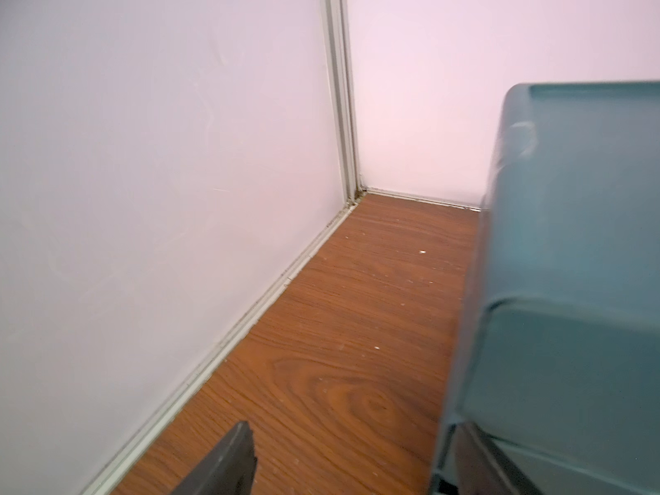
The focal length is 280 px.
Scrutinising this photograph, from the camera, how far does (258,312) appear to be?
1.263ft

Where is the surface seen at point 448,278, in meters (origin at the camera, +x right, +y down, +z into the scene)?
(0.167, 0.042, 0.375)

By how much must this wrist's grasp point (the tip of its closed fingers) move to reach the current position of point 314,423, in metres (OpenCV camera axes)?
(-0.022, 0.104, 0.171)

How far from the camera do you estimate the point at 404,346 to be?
0.307 meters

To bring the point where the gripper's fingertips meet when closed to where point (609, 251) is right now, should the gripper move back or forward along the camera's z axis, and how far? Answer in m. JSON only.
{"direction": "back", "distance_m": 0.023}

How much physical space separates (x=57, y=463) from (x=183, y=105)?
33.6cm

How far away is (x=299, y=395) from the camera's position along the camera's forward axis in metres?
0.286

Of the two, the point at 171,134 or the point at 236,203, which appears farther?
the point at 236,203

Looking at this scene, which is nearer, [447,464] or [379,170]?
[447,464]

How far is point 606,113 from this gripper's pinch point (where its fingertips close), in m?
0.168

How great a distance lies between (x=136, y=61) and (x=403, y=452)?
1.300ft

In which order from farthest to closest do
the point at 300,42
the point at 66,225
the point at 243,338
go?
the point at 300,42, the point at 243,338, the point at 66,225

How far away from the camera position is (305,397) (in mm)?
284

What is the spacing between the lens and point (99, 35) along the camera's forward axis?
24.4cm

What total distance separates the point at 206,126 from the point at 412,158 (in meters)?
0.366

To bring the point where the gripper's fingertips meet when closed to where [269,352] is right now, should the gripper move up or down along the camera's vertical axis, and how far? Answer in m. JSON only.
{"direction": "down", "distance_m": 0.061}

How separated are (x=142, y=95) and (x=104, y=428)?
0.305 m

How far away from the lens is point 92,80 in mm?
245

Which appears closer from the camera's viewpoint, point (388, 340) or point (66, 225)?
point (66, 225)

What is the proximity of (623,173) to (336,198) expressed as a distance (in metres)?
0.499

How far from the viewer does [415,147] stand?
1.723ft

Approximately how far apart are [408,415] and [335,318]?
0.139 meters

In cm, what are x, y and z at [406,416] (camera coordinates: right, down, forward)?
(7.5, 15.3, 25.2)

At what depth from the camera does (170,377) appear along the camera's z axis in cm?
33.6

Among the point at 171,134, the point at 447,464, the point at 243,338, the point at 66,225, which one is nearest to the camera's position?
the point at 447,464

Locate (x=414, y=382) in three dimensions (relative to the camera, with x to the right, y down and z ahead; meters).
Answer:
(0.089, 0.132, 0.275)

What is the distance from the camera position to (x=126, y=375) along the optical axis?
0.982 ft
